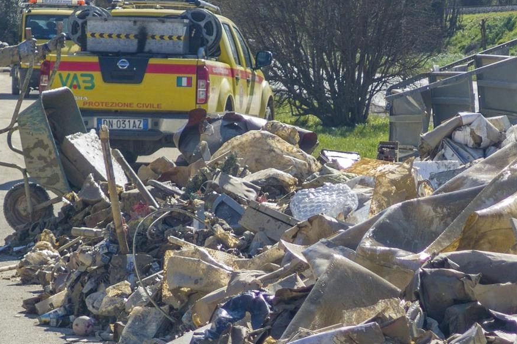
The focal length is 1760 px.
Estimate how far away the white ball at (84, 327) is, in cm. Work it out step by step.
Edge pixels: (71, 325), (94, 325)
True size ≈ 12.9 cm
Size in pixels = 94 − 71 = 23 px
Depth = focal length × true size ÷ size in pixels = 1760 × 12.9 ÷ 23 = 987.1 cm
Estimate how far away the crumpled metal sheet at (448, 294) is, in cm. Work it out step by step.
Edge pixels: (418, 298), (476, 298)
True size ≈ 26.1 cm
Size in pixels = 476 − 418 = 58 px
Depth = focal length × true size ÷ size in pixels = 1760 × 26.1 ÷ 58 = 792.0 cm
